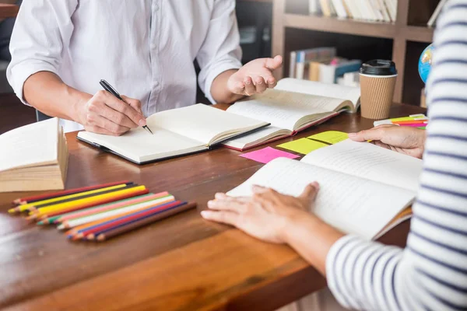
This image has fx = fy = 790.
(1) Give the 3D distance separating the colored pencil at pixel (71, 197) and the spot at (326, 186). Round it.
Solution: My estimate is 37 centimetres.
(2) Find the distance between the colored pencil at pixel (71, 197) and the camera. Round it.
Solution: About 113 centimetres.
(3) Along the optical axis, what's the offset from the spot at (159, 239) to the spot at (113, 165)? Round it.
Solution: Estimated 25 centimetres.
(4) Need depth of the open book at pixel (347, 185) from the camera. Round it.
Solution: About 113 centimetres from the camera.
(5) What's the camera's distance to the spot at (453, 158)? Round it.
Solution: Estimated at 88 centimetres.
